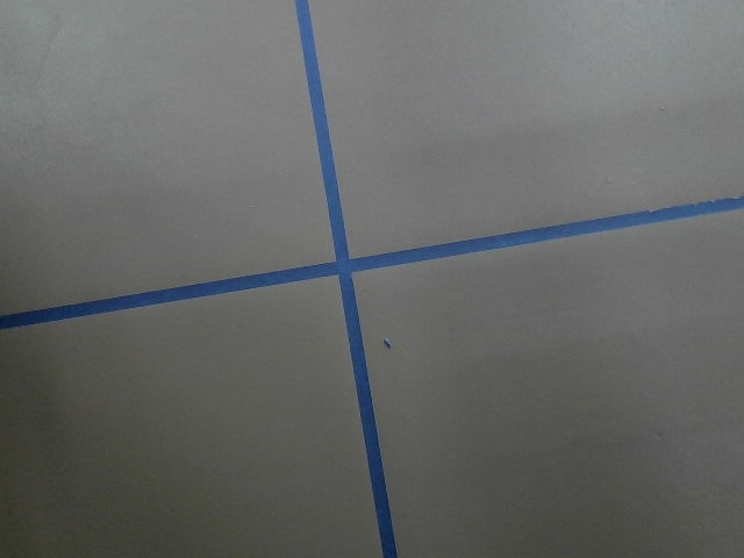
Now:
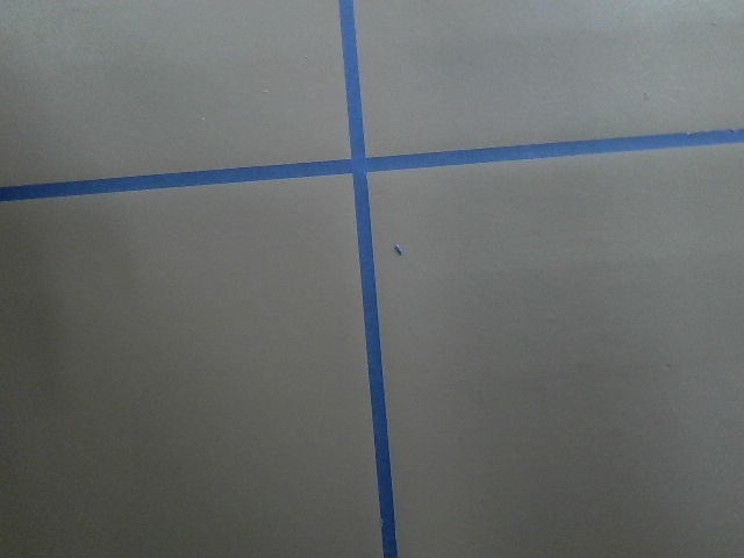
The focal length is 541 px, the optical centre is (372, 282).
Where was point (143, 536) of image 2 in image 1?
out of view
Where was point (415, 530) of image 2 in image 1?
out of view
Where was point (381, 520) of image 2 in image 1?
out of view
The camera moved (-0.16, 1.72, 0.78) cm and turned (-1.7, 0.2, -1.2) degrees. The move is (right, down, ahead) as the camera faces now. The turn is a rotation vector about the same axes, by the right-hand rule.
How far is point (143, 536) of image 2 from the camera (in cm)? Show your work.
Same point in image 1: out of view, so can't triangulate
Depth ≈ 37.2 cm
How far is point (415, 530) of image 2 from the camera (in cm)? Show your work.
Same point in image 1: out of view, so can't triangulate
Depth ≈ 37.4 cm
